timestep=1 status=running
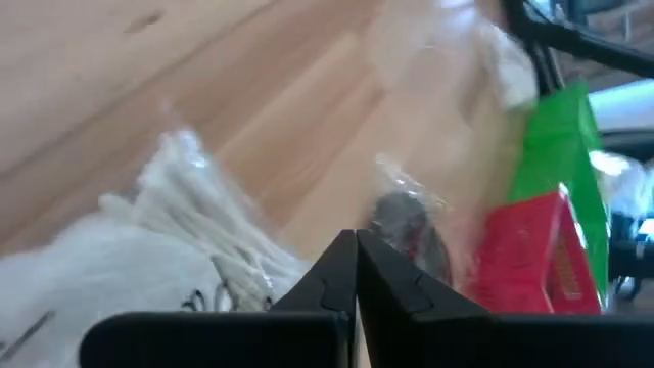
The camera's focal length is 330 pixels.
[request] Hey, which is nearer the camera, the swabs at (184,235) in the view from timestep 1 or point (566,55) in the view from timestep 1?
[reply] the swabs at (184,235) in the view from timestep 1
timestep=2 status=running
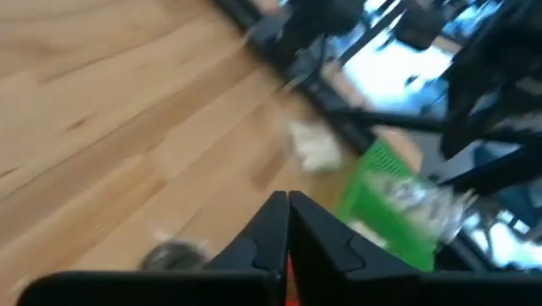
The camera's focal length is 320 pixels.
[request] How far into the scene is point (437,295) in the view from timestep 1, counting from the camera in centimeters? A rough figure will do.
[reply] 6cm
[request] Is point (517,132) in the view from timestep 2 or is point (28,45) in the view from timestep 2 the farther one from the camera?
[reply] point (517,132) in the view from timestep 2
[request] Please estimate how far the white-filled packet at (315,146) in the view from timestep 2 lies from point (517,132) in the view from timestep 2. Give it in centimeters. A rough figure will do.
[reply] 27cm
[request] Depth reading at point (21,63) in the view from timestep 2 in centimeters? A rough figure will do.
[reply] 31cm
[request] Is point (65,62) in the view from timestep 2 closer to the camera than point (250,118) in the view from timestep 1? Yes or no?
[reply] no
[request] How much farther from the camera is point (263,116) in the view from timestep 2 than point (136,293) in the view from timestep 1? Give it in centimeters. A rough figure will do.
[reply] 38cm
